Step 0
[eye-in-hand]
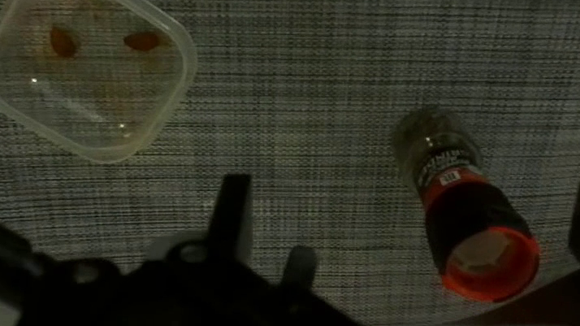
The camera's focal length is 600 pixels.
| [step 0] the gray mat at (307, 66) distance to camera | 32.6 cm |
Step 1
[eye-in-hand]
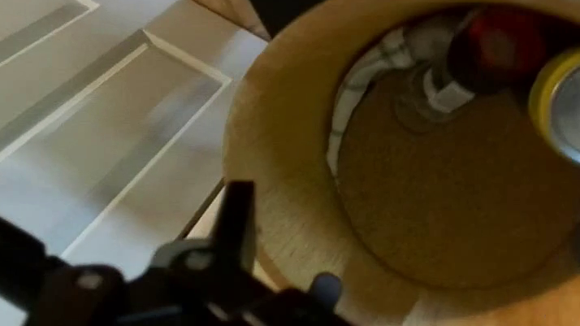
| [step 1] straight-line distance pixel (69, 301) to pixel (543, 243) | 40.1 cm |
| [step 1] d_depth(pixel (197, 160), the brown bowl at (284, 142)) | 56.9 cm |
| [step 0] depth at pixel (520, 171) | 37.1 cm |
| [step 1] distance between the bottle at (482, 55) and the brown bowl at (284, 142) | 14.0 cm |
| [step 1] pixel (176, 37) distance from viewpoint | 114.0 cm |
